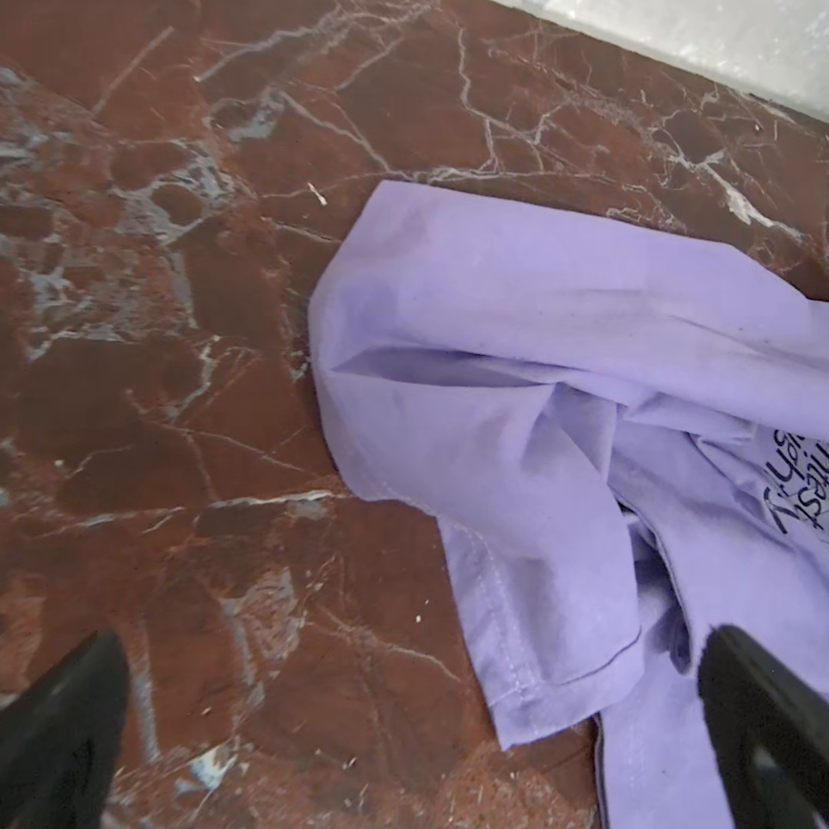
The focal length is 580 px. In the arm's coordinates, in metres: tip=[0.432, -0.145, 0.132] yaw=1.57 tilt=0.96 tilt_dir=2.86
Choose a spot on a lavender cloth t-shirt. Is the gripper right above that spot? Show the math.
Lavender cloth t-shirt: pixel (684, 452)
Spot straight below the gripper: (279, 650)
Offset right in the picture ≈ 0.192 m
Offset up in the picture ≈ 0.079 m
Picture right, in the arm's axes = (cos(yaw), sin(yaw)) = (cos(1.57), sin(1.57)) = (0.001, 1.000)
Picture up, in the arm's axes = (-sin(yaw), cos(yaw)) = (-1.000, 0.001)
Move = offset right · picture right + offset up · picture up = 0.192 · (0.001, 1.000) + 0.079 · (-1.000, 0.001) = (-0.079, 0.192) m
New position = tip + move = (0.432, -0.145) + (-0.079, 0.192) = (0.353, 0.047) m
Length of the move = √((-0.079)² + 0.192²) = 0.208 m
Lined up (within 0.02 m)? 0.208 ≥ 0.02, so no
